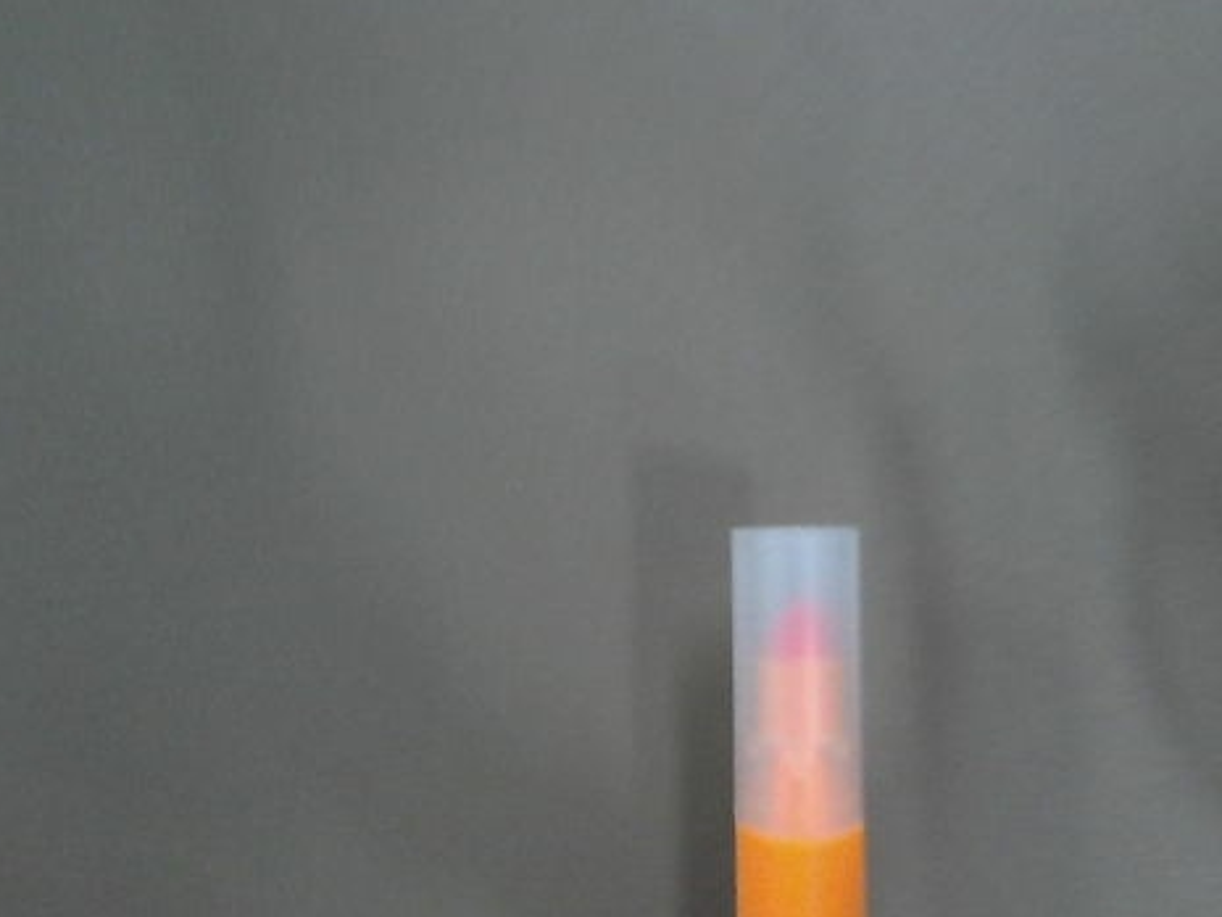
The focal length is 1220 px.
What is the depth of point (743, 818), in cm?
14.2
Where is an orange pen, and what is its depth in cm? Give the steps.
Location: (801, 897)
Opposite edges: (735, 798), (858, 796)
Apparent size = √((858 - 735)² + (798 - 796)²) = 123 px
Actual size ≈ 1.4 cm
Distance = focal length · actual size / apparent size = 1220 · 1.4 / 123 = 13.9 cm
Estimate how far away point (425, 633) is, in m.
0.177
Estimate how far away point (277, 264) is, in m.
0.180
